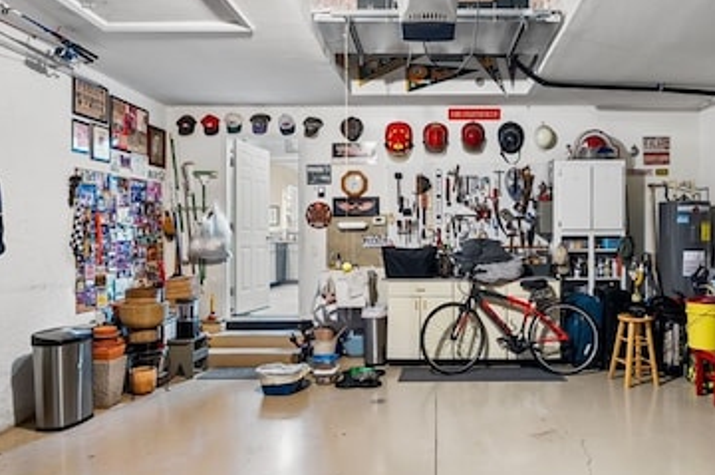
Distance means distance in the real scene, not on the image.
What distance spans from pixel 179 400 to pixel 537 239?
3.64m

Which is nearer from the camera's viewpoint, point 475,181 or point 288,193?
point 475,181

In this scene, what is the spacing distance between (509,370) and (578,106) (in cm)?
294

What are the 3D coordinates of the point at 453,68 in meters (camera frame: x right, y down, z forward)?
(0.98, -1.68, 5.02)

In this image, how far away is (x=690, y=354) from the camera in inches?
162

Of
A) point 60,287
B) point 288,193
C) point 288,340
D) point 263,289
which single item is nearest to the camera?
point 60,287

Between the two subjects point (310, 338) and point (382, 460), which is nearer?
point (382, 460)

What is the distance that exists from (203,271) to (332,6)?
10.9 feet

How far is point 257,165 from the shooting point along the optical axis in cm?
640

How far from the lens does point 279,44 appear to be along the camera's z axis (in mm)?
3896

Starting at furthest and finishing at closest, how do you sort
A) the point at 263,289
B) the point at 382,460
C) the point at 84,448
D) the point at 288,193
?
the point at 288,193, the point at 263,289, the point at 84,448, the point at 382,460

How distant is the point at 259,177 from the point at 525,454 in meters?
4.57

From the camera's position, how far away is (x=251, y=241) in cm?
638

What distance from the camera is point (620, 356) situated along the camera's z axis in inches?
181

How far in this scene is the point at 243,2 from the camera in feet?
10.6

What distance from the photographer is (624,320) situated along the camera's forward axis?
13.7 feet

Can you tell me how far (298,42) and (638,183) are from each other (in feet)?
12.7

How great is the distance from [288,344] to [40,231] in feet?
7.53

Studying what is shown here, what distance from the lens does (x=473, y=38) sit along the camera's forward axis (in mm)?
4214

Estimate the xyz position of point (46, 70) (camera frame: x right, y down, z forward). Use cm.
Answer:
(-221, -122, 418)

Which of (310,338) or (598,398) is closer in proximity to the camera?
(598,398)

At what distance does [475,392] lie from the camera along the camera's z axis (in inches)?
162

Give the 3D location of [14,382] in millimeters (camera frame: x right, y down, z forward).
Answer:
(-2269, 981, 3984)
